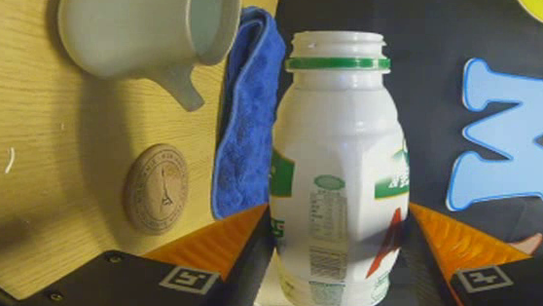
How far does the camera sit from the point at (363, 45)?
9.9 cm
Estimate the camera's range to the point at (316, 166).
10.7 cm
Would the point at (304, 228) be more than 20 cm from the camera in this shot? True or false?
false
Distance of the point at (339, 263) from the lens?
11.8 cm
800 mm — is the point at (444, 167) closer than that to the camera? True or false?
true
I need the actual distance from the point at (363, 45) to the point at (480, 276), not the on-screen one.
9.2 cm
